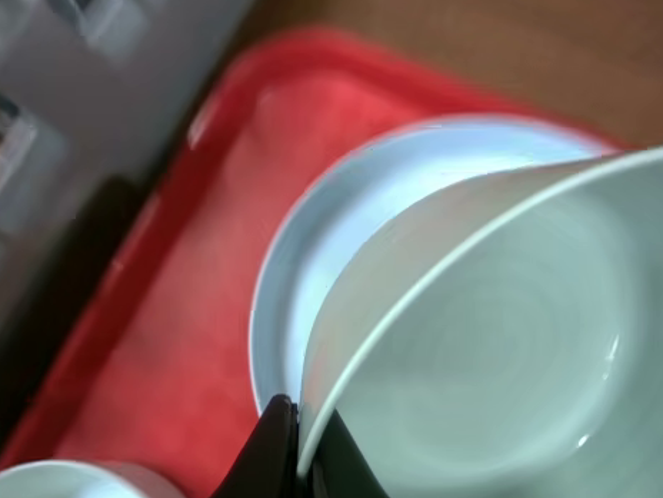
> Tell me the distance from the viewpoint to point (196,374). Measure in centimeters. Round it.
The depth is 21cm.
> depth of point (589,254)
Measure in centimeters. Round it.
Its depth is about 11cm.
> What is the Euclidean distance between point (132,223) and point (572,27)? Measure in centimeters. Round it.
Just about 23cm.
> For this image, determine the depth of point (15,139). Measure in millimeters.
I'd estimate 162mm.
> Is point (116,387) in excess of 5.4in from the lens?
yes
